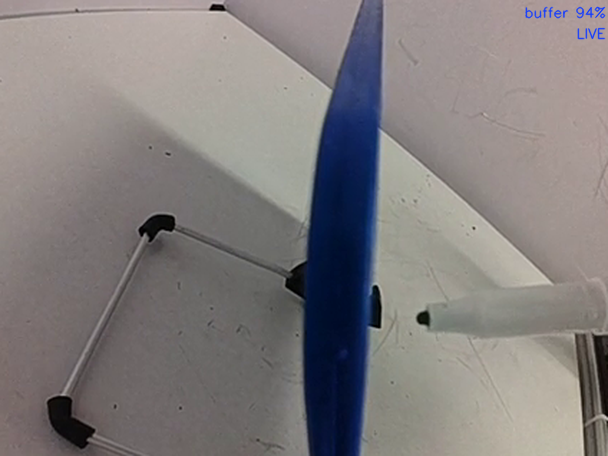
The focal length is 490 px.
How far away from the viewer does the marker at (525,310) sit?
approx. 6.8 cm
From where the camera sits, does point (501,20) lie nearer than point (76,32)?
no
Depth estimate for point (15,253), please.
approx. 23.6 cm
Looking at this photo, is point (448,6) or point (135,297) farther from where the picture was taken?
point (448,6)
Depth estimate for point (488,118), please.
approx. 65.8 cm
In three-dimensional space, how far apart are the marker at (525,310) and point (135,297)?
approx. 23.5 cm
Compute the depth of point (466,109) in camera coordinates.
approx. 66.7 cm
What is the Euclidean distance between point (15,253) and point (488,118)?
approx. 62.0 cm
